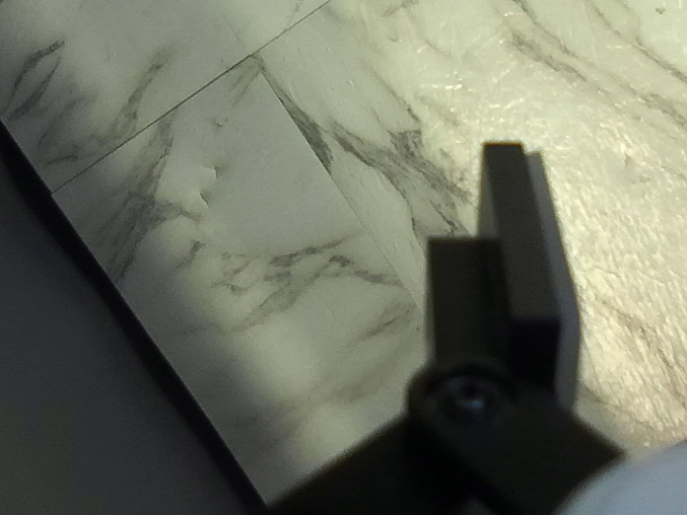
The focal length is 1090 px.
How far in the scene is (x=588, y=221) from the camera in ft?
1.913

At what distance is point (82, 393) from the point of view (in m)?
0.632

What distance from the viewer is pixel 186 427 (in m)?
0.689

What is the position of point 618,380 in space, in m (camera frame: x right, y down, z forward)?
(0.152, 0.068, 0.606)

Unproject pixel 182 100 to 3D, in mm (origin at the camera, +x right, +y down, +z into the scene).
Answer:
(-91, -89, 623)

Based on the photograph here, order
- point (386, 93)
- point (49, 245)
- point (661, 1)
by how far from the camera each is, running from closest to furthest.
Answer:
point (661, 1)
point (386, 93)
point (49, 245)

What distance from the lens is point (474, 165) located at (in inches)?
23.22

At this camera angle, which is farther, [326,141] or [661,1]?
[326,141]

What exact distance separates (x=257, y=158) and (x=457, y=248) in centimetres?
49.7

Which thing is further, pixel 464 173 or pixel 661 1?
pixel 464 173

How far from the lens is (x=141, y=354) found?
0.685 metres

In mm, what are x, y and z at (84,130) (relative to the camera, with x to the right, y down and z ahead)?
(-151, -75, 645)

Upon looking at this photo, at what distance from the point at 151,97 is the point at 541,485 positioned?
0.560m

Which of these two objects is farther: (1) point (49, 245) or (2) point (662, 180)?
(1) point (49, 245)

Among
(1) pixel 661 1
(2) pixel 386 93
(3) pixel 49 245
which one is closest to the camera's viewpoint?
(1) pixel 661 1

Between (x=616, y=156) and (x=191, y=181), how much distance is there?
0.241 m

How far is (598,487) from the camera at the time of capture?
0.077m

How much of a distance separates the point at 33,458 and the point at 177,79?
218 millimetres

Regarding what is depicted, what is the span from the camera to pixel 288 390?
663 mm

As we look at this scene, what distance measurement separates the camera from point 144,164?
64.2 centimetres

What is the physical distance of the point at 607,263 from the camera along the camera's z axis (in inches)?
23.10

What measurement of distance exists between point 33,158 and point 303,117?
0.171 m

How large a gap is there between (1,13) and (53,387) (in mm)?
217
